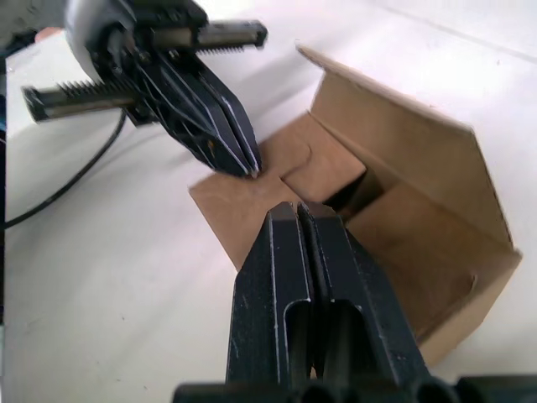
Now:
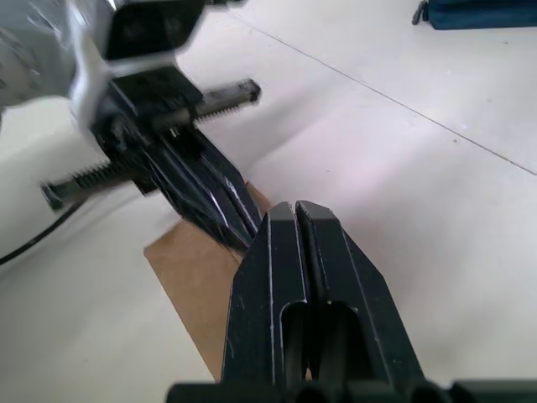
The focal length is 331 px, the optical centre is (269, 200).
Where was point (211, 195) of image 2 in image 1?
moved
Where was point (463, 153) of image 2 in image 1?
out of view
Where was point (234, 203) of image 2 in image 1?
moved
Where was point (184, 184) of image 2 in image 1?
moved
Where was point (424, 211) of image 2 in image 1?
[524, 154]
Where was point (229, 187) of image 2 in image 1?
moved
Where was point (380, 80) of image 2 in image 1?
[454, 14]
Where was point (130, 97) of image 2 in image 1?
moved
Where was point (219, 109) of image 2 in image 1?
moved
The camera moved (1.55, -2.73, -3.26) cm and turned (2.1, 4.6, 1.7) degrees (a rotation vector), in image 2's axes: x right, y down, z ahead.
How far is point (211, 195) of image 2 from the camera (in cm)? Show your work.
In image 1: it moved, so can't triangulate
Depth by eye: about 13.1 cm
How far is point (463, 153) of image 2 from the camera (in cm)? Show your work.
In image 1: out of view, so can't triangulate
Depth by eye: about 22.8 cm
